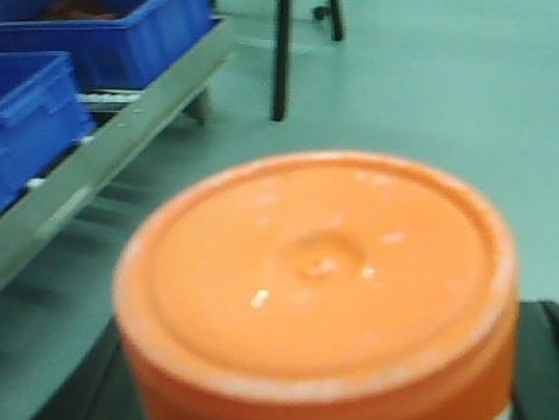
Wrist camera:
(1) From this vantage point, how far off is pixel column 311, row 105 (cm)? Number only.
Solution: 206.7
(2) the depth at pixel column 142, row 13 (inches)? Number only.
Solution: 59.3
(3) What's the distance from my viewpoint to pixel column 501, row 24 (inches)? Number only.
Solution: 92.3
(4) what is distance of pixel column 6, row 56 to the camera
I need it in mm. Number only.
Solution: 1446
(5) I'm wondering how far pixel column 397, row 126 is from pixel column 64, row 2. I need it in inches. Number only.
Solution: 36.7
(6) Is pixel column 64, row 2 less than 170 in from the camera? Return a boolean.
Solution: True
